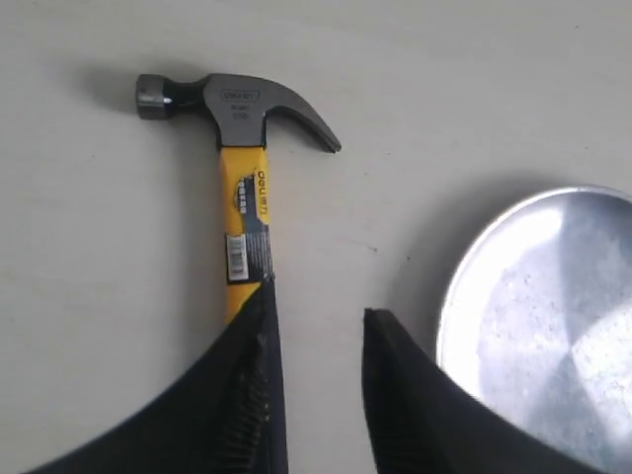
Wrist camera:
Please compare the spot at x=252, y=102 and the spot at x=435, y=120 and say which is nearer to the camera.
Answer: Of the spot at x=252, y=102 and the spot at x=435, y=120, the lower depth value goes to the spot at x=252, y=102.
how about the spot at x=121, y=309, is it farther than 7 inches from the camera
Answer: yes
Is the spot at x=195, y=213 nearer than 20 inches to the camera or not?
Answer: yes
Find the depth of the spot at x=42, y=292. Round it.
Answer: From the look of it, the spot at x=42, y=292 is 10 inches from the camera.
How far away from the viewer does the spot at x=360, y=334 sit? Round it.
Answer: The spot at x=360, y=334 appears at a camera distance of 12 inches.
Q: distance between the spot at x=360, y=334 and the spot at x=121, y=309? Round it.
Answer: As the crow flies, the spot at x=360, y=334 to the spot at x=121, y=309 is 5 inches.
the depth at the spot at x=544, y=370? Round it.
Answer: Along the camera's viewing axis, the spot at x=544, y=370 is 12 inches out.
